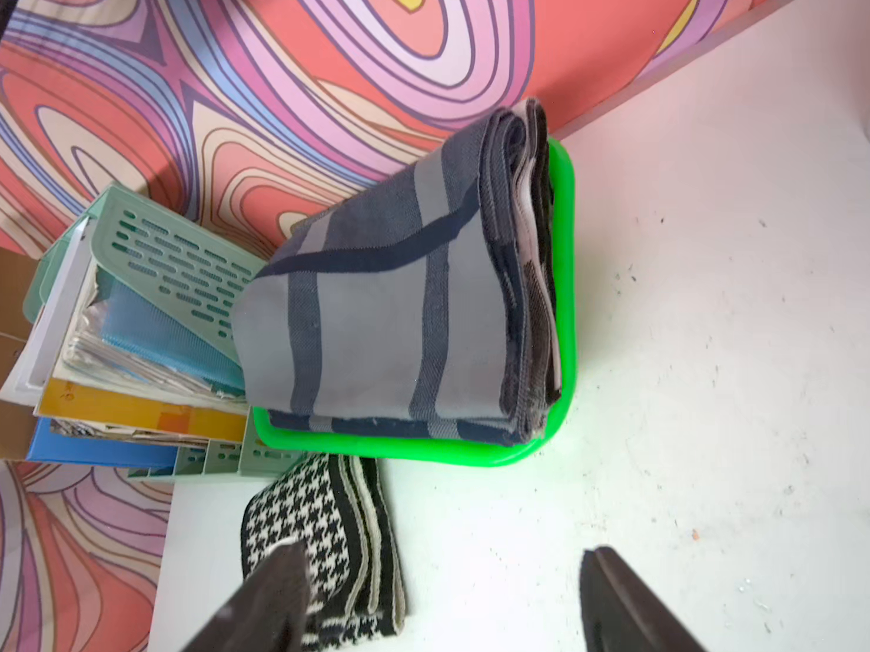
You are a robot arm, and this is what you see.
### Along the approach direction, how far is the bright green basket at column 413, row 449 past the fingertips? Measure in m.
0.190 meters.

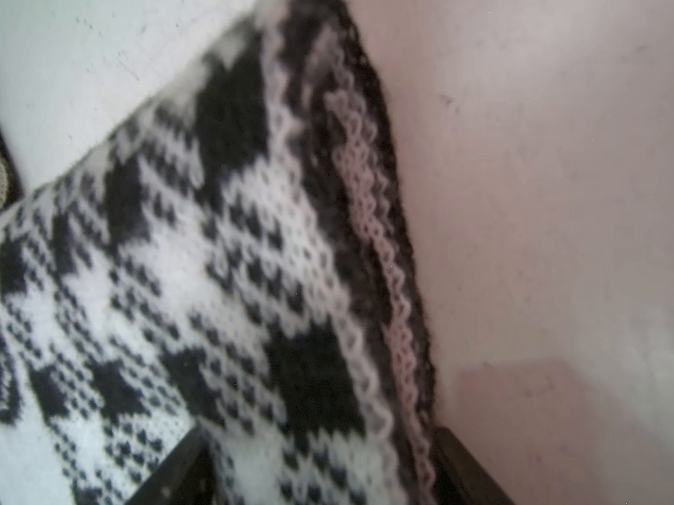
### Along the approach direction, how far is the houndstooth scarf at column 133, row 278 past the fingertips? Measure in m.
0.006 meters.

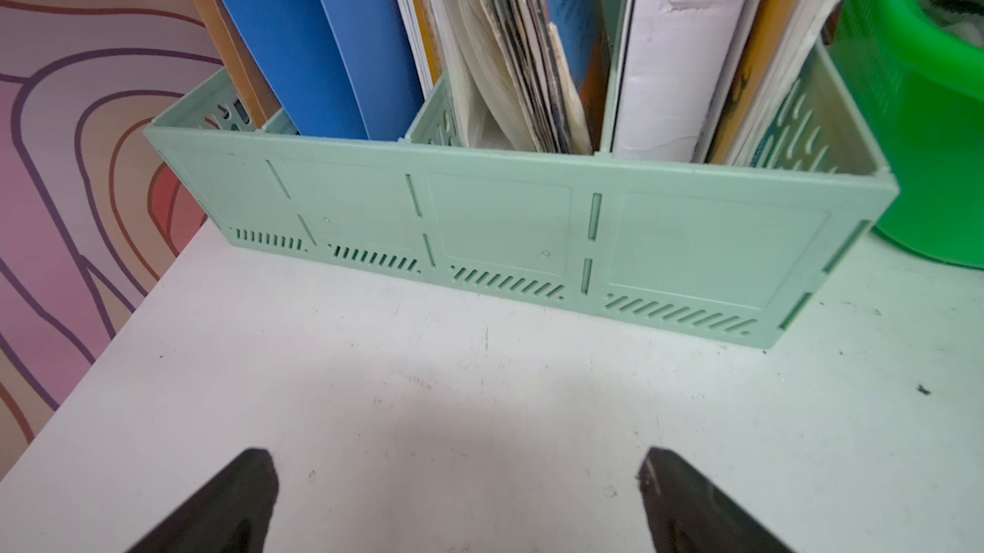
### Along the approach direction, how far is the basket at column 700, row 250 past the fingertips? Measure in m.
0.073 meters.

